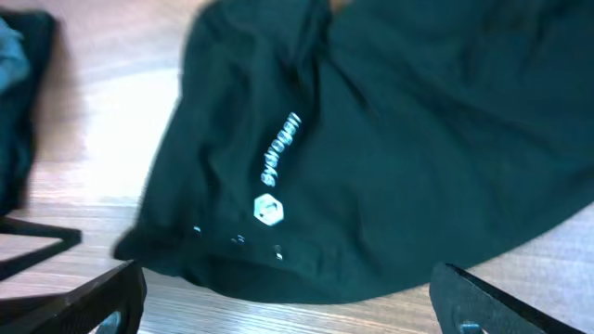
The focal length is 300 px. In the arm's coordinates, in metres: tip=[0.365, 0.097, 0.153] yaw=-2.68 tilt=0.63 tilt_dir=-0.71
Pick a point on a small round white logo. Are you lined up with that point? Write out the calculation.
Small round white logo: at (269, 213)
Where the gripper would land, going straight down: (348, 236)
Error right in the image: about -0.067 m
Error up in the image: about 0.019 m
Image right, in the arm's axes = (cos(yaw), sin(yaw)) = (cos(-2.68), sin(-2.68)) = (-0.895, -0.445)
Image up, in the arm's axes = (-sin(yaw), cos(yaw)) = (0.445, -0.895)
Move = error right * image right + error up * image up = -0.067 * (-0.895, -0.445) + 0.019 * (0.445, -0.895) = (0.068, 0.013) m
New position = tip + move = (0.365, 0.097) + (0.068, 0.013) = (0.433, 0.110) m
Distance to move = sqrt(0.068^2 + 0.013^2) = 0.069 m
Lined up (within 0.02 m)? 0.069 >= 0.02, so no
